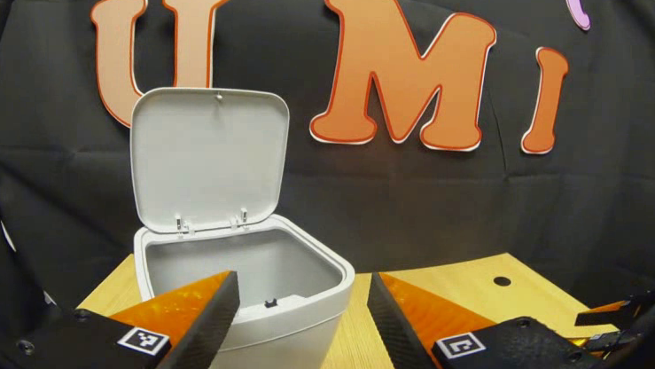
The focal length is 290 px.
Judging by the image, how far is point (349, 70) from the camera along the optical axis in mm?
454

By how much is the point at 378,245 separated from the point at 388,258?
59mm

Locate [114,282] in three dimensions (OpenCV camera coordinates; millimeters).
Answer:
(-493, 294, 503)

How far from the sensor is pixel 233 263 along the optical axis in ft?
1.349

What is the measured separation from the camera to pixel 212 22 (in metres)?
0.378

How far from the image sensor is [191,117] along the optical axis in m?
0.299

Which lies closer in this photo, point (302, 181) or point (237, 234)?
point (237, 234)

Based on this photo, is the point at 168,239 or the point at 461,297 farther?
the point at 461,297

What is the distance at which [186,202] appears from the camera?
1.122 feet

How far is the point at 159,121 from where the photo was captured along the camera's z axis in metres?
0.276

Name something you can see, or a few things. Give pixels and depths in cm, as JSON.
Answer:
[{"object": "open bin", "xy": [246, 297], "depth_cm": 45.5}]

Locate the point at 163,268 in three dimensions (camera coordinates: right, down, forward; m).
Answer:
(-0.224, 0.143, 0.338)

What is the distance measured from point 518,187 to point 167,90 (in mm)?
789

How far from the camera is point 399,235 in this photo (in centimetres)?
60.8

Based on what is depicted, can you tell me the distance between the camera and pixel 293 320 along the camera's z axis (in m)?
0.242

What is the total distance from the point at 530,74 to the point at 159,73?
2.710ft

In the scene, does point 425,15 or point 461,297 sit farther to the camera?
point 461,297

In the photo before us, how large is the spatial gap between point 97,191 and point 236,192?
0.381m
